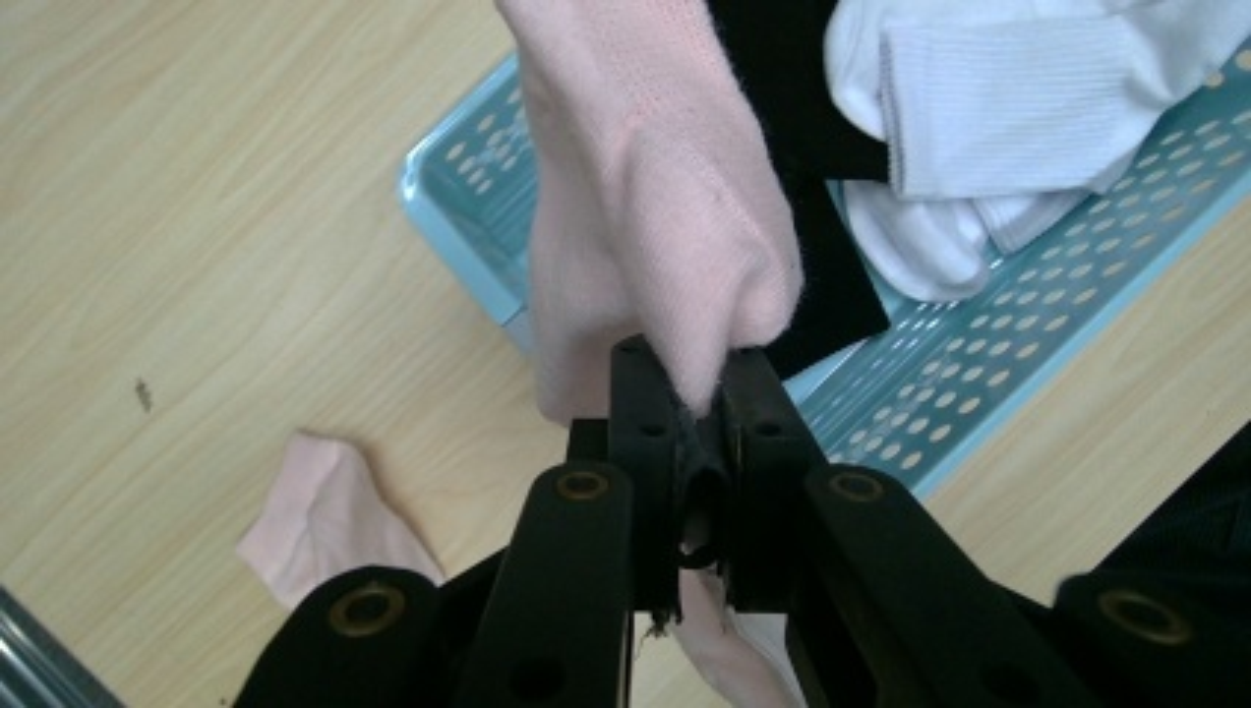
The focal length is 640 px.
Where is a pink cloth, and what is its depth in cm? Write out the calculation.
Position in the image: (328, 529)
Endpoints: (264, 580), (380, 499)
Apparent span = sqrt((380 - 264)**2 + (580 - 499)**2) = 141 px
Real span ~ 6.8 cm
Depth = focal length * real span / apparent span = 640 * 6.8 / 141 = 30.9 cm
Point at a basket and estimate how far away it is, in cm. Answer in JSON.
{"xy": [904, 399], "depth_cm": 28.1}
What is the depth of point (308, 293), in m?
0.302
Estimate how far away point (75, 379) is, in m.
0.300
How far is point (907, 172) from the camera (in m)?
0.270
